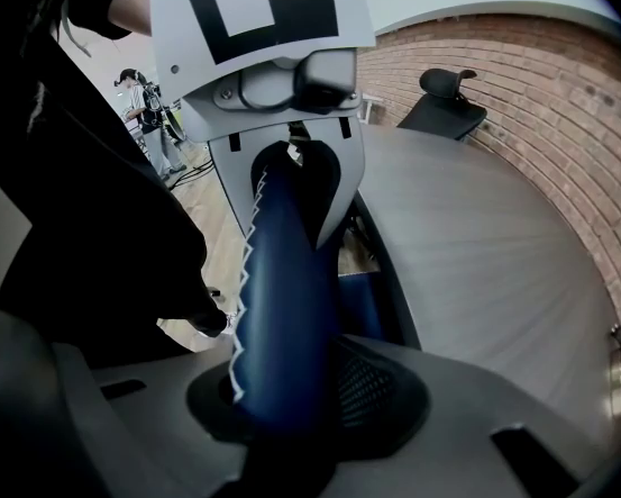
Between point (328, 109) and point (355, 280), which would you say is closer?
point (328, 109)

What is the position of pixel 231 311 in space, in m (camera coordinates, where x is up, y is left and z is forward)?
(-0.342, 0.427, 0.835)

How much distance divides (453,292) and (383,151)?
28.1cm

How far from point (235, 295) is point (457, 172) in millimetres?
1040

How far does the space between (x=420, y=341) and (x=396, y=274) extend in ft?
0.17

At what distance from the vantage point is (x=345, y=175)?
0.11m

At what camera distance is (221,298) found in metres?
0.88

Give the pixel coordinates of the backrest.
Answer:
(282, 302)

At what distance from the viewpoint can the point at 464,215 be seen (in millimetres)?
171

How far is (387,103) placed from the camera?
3.954 feet

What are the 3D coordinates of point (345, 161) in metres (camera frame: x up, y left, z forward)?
(0.060, -0.024, 0.108)

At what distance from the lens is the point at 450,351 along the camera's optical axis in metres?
0.09

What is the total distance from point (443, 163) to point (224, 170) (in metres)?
0.39

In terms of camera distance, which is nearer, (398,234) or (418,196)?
(398,234)

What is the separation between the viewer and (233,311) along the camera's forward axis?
2.739ft

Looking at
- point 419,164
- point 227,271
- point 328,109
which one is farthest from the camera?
point 227,271

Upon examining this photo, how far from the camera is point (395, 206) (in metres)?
0.18

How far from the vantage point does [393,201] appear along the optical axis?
0.598ft
